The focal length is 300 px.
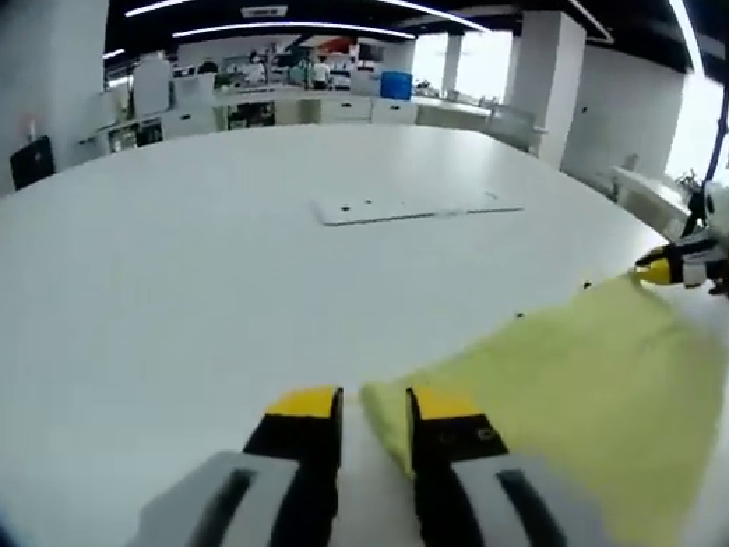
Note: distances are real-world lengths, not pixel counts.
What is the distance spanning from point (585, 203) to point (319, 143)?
588mm

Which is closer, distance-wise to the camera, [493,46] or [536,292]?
[536,292]

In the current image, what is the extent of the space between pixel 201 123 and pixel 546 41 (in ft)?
15.10

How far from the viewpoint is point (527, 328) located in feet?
0.63

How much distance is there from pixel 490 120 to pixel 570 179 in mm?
2257

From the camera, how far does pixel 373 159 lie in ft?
1.61

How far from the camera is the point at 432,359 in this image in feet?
0.57

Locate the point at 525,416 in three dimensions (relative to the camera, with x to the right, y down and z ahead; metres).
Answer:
(0.091, 0.082, 0.135)

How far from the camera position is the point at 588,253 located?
30.4 centimetres

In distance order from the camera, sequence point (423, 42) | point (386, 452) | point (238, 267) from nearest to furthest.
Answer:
point (386, 452) < point (238, 267) < point (423, 42)

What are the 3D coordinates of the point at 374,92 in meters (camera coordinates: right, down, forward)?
(0.087, -1.645, 2.327)

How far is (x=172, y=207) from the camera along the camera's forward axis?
0.31m

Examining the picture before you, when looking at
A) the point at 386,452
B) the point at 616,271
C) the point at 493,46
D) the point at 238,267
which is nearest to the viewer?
the point at 386,452

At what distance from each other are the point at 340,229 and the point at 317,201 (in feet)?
0.23

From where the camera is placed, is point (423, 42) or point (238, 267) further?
point (423, 42)

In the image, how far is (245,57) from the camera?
4.51 m

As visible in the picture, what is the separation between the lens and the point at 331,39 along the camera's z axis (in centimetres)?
514.3

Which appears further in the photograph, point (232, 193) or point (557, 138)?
point (557, 138)

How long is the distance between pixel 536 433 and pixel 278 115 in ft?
16.43

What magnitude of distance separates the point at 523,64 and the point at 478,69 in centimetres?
169.5

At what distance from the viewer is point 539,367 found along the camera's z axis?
0.16 m

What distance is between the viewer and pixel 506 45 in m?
3.80

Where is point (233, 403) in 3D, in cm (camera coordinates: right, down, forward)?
(-7.0, 7.0, 13.6)
